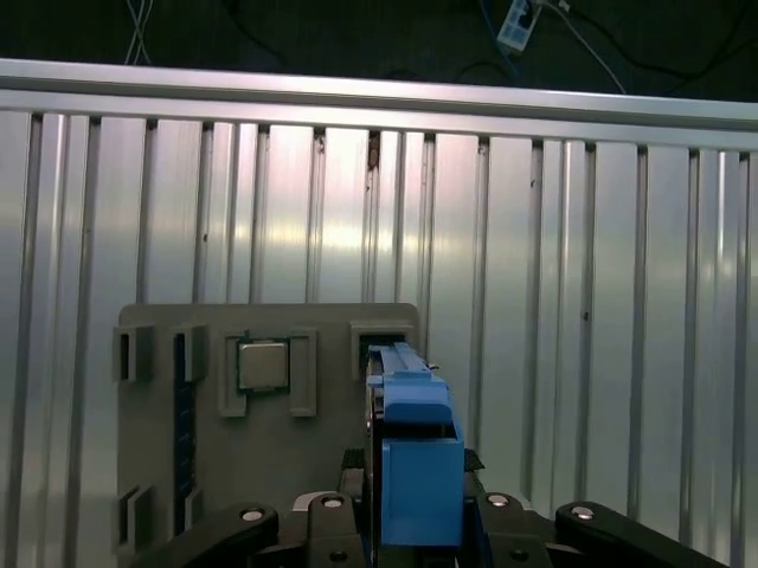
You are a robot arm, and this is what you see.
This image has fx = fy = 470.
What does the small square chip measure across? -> Approximately 3.2 centimetres
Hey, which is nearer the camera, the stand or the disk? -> The disk
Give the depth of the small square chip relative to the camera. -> Approximately 31.4 centimetres
